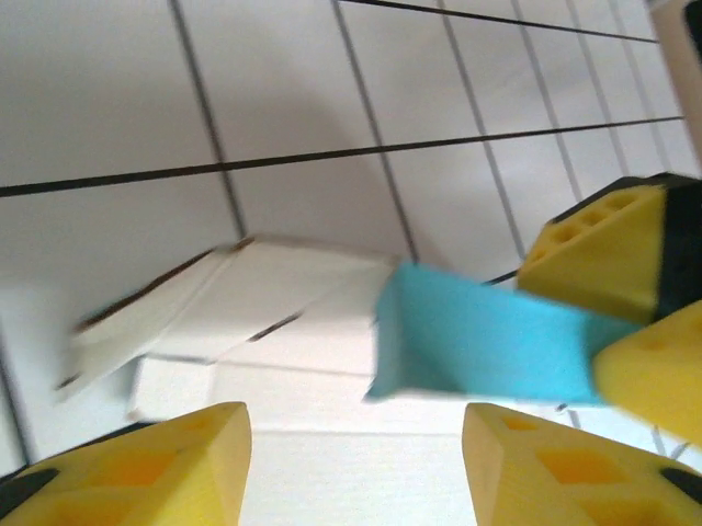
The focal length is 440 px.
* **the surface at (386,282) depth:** 9.5 cm.
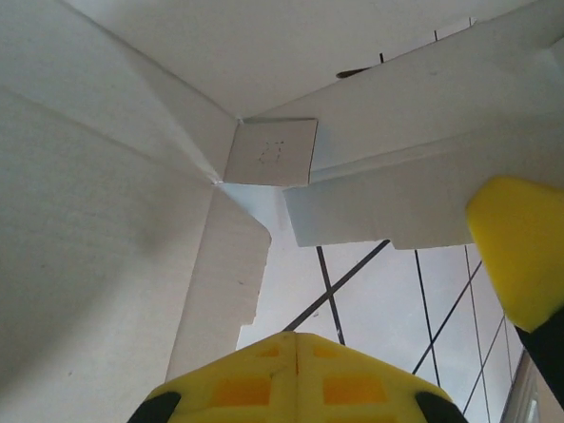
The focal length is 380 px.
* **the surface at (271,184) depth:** 12.6 cm.
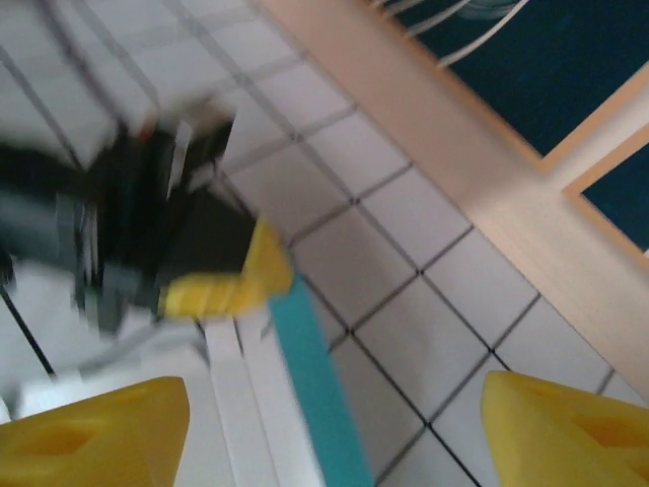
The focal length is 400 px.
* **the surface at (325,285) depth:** 36.7 cm.
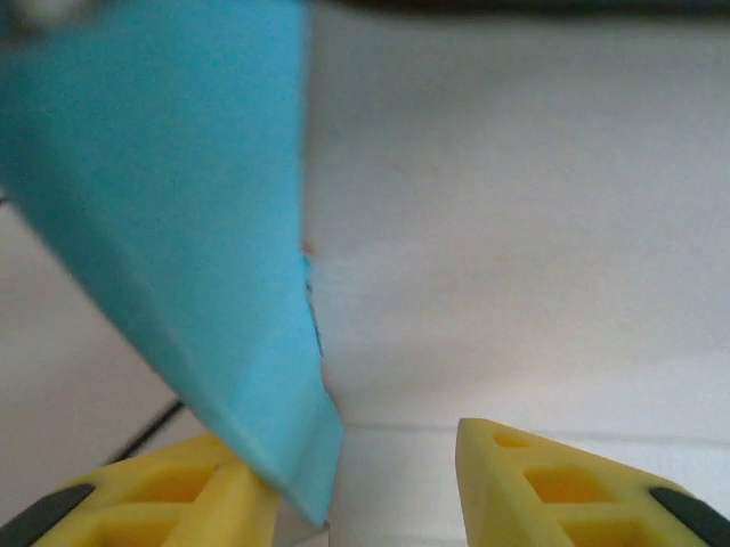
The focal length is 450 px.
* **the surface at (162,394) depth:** 13.3 cm.
